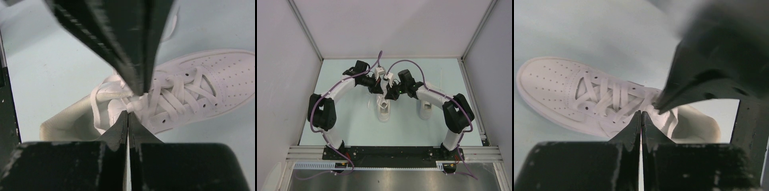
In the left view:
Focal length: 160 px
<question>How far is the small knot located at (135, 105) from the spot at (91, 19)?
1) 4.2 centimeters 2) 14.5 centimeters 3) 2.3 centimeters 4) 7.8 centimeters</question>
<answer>4</answer>
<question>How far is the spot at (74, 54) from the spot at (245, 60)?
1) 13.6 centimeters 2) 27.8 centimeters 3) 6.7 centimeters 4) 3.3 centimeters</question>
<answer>2</answer>
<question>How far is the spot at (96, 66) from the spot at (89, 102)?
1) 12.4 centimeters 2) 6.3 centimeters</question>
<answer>1</answer>
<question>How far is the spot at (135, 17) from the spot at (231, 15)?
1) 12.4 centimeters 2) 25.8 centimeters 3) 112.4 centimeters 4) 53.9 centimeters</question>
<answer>2</answer>
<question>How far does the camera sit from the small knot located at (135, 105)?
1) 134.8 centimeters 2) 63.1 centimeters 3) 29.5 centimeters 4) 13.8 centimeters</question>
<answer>4</answer>
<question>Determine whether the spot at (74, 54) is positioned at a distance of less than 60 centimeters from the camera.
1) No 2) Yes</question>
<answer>2</answer>
